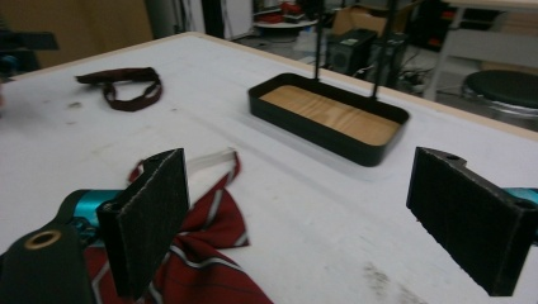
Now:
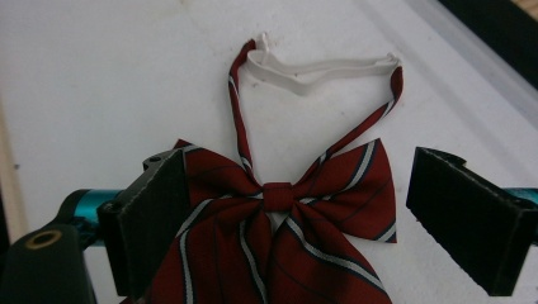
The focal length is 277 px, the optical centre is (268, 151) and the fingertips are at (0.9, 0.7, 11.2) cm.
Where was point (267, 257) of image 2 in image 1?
[160, 276]
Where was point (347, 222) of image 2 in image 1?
[213, 239]
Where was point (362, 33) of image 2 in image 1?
[214, 142]
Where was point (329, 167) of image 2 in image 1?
[194, 211]
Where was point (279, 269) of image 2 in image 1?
[172, 281]
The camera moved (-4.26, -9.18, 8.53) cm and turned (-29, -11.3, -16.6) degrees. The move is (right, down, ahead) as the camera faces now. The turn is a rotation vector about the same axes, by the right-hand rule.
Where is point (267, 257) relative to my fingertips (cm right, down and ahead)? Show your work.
In image 1: (160, 276)
Lens distortion: small
Without the rotation = (160, 276) rotated by (29, 11.3, 16.6) degrees = (216, 103)
Shift in y = 103 - 257 = -154 px
Pixels from centre = 103 - 151 = -48 px
Depth = (focal length * move down - pixels from centre * move ahead) / shift = (277 * (-9.18) - (-48) * 8.53) / (-154) = (-2542.86 - (-409.44)) / (-154) = -2133.42 / (-154) = 13.9 cm
Right of the camera = (x - centre x) * depth / focal length = (267 - 268) * 13.9 / 277 = -0.1 cm
Down from the camera = (y - centre y) * depth / focal length = (257 - 151) * 13.9 / 277 = 5.3 cm
From the fingertips = (right, down, depth) - fingertips = (-0.1, 5.3, 13.9) - (0.9, 0.7, 11.2) = (-1.0, 4.6, 2.7) cm
If I closed now, would that point be between the fingertips? no
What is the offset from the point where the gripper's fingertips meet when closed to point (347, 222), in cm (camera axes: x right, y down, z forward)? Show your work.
In image 1: (213, 239)
Lens distortion: small
Without the rotation = (213, 239) rotated by (29, 11.3, 16.6) degrees = (268, 86)
Shift in y = 86 - 222 = -136 px
Pixels from centre = 86 - 151 = -65 px
Depth = (focal length * move down - pixels from centre * move ahead) / shift = (277 * (-9.18) - (-65) * 8.53) / (-136) = (-2542.86 - (-554.45)) / (-136) = -1988.41 / (-136) = 14.6 cm
Right of the camera = (x - centre x) * depth / focal length = (347 - 268) * 14.6 / 277 = 4.2 cm
Down from the camera = (y - centre y) * depth / focal length = (222 - 151) * 14.6 / 277 = 3.7 cm
From the fingertips = (right, down, depth) - fingertips = (4.2, 3.7, 14.6) - (0.9, 0.7, 11.2) = (3.3, 3.0, 3.4) cm
If I closed now, would that point be between the fingertips? no
